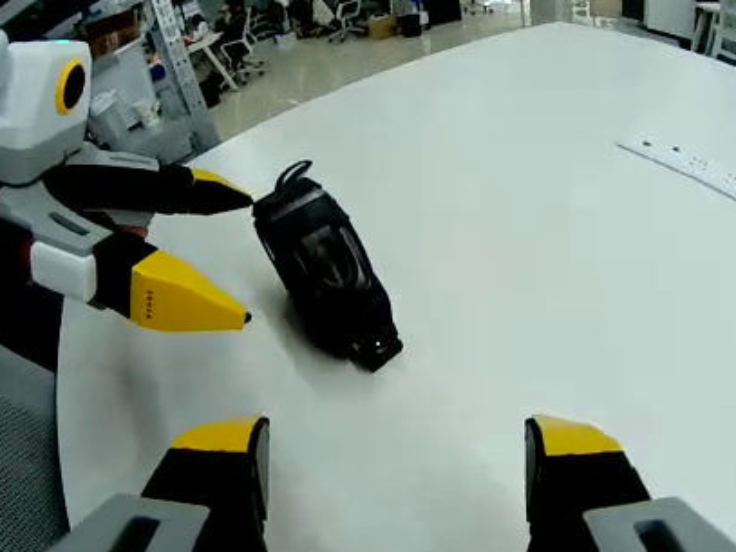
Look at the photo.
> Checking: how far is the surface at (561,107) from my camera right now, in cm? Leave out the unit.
38.2
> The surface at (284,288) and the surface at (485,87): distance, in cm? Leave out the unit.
39.5
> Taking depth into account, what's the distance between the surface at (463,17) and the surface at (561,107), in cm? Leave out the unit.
534.5
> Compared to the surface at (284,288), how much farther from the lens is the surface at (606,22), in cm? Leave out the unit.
346.6
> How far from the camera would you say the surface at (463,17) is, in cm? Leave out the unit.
436.3
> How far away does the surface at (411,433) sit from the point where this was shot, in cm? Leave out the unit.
18.0
